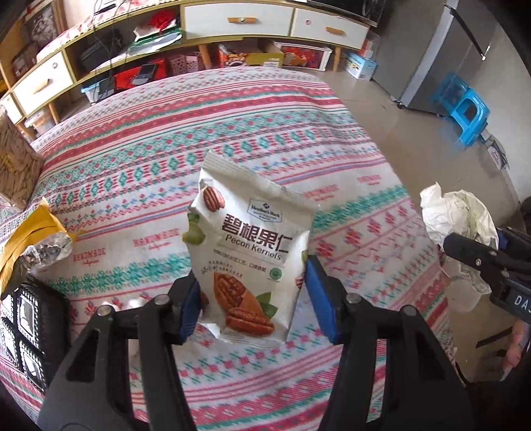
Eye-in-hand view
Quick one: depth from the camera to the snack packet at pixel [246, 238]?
The camera sees the snack packet at pixel [246, 238] at a depth of 11.0 centimetres.

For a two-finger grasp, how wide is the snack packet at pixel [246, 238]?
In reality, the snack packet at pixel [246, 238] is 6.8 centimetres wide.

